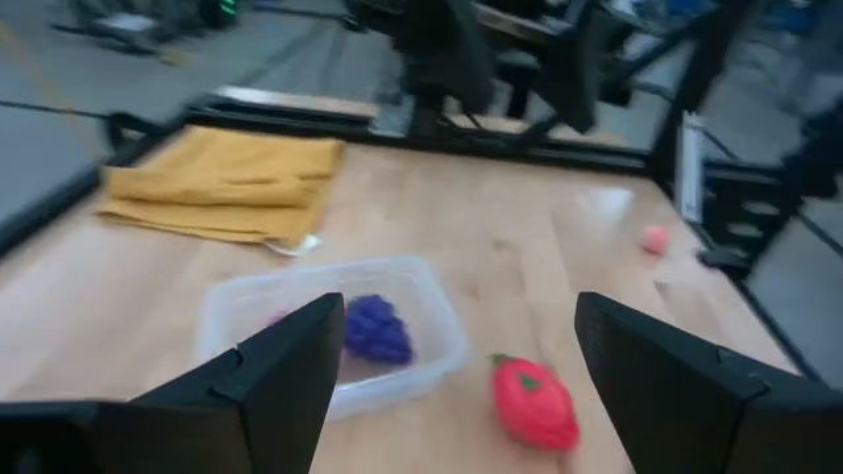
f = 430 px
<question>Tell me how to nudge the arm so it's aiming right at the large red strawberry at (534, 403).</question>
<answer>The offset is 6.1 cm right and 14.0 cm down.</answer>
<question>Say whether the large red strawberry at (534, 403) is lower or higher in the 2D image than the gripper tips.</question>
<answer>The large red strawberry at (534, 403) is lower in the 2D image.</answer>
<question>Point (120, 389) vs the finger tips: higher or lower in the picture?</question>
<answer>In the picture, point (120, 389) appears lower than the finger tips.</answer>
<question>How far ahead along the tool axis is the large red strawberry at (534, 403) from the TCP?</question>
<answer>Looks like 12.9 cm.</answer>
